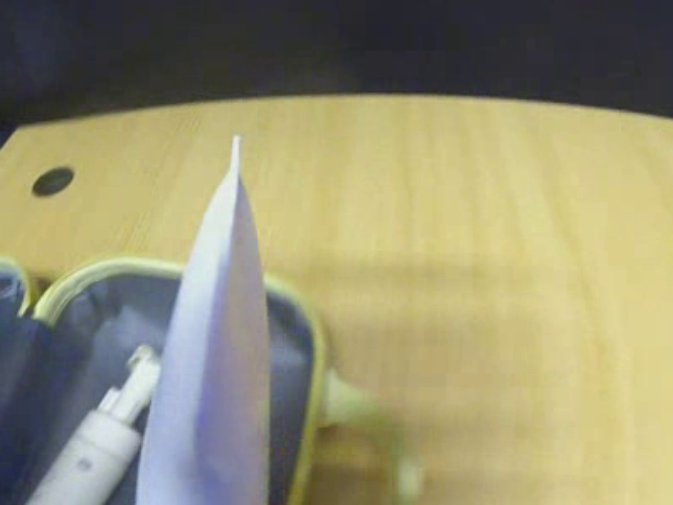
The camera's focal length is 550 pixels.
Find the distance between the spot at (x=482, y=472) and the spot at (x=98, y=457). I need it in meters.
0.254

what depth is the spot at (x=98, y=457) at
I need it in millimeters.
293

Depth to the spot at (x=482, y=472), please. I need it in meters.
0.326

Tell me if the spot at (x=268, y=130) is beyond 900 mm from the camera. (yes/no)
No.

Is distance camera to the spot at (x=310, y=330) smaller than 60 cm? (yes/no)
Yes.

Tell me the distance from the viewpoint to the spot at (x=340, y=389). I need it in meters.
0.346

